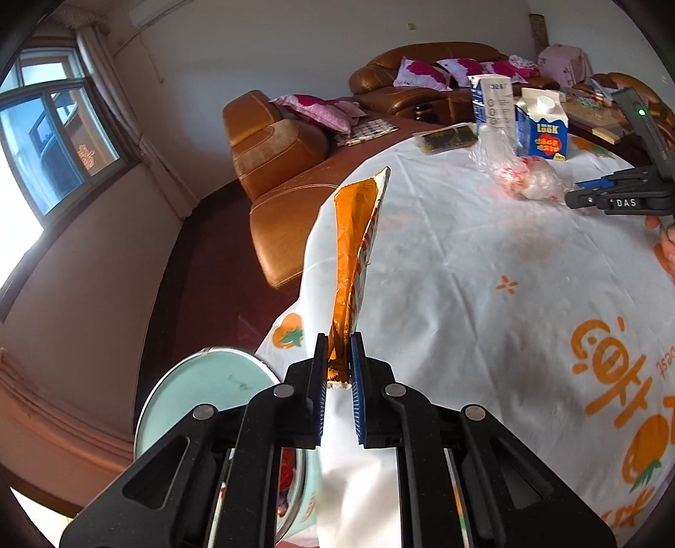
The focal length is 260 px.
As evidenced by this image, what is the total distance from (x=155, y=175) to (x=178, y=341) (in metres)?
1.55

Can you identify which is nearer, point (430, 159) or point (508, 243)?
point (508, 243)

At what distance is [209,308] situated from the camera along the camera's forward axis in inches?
53.48

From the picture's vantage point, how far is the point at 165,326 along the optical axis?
1.34 m

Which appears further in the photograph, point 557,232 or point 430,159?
point 430,159

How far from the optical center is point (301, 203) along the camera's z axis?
87.0 cm

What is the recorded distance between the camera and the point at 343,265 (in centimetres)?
12.2

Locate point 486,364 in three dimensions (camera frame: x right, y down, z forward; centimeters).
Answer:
(9.6, 5.7, 14.3)

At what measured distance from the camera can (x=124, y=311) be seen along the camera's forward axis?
41.91 inches

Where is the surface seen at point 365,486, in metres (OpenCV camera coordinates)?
(0.016, 0.124, 0.116)

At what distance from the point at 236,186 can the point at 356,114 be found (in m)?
1.47

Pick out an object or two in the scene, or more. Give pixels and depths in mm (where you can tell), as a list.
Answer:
- pale green trash bin (203, 401)
- orange snack wrapper (355, 253): 121 mm
- bag (523, 177): 213 mm

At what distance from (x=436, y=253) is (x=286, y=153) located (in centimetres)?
100.4

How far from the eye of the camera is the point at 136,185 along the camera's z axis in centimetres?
150.5

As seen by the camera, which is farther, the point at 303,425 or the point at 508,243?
the point at 508,243

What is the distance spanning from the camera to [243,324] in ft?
3.91

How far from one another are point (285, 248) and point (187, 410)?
606mm

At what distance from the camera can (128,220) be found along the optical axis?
133.3 cm
